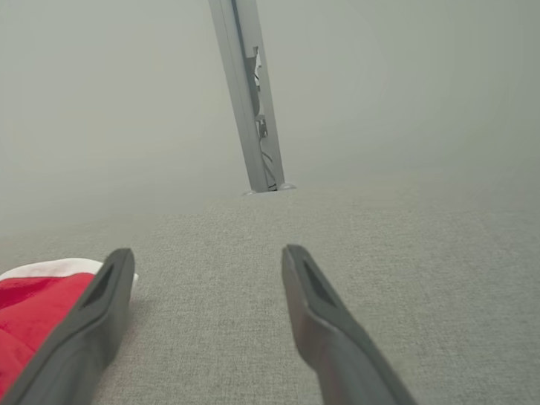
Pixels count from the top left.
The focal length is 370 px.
<question>Let me know the depth of the point at [465, 117]. Reply in plain English.</question>
<answer>Along the camera's viewing axis, the point at [465, 117] is 67.8cm out.</answer>
<question>Find the distance between the point at [125, 53] and the camera. Reply in plain English.</question>
<answer>Along the camera's viewing axis, the point at [125, 53] is 63.9cm out.</answer>
<question>ok so the point at [337, 18] and the point at [177, 147], which one is further away from the camera in this shot
Reply in plain English.</question>
<answer>Given the point at [337, 18] and the point at [177, 147], the farther one from the lens is the point at [177, 147].</answer>
<question>What's the z-distance of the point at [64, 246] from the camera? Reply in plain English.</question>
<answer>Looking through the camera, the point at [64, 246] is about 40.1cm away.</answer>
<question>Distance from the point at [64, 246] to the point at [241, 239]? Reply in plain English.</question>
<answer>From the point at [241, 239] to the point at [64, 246] it is 22.5cm.</answer>
<question>What's the camera's distance to the point at [241, 239]? Reply in plain English.</question>
<answer>As far as I can tell, the point at [241, 239] is 34.8cm from the camera.</answer>
<question>Can you estimate how far the point at [125, 53] is from the point at [177, 147]? Reply in plain English.</question>
<answer>The segment joining the point at [177, 147] and the point at [125, 53] has a length of 19.4cm.</answer>
<question>From where this photo was taken, how far away is the point at [469, 334]? Reply in plain English.</question>
<answer>The distance from the camera to the point at [469, 334] is 22.4cm.</answer>
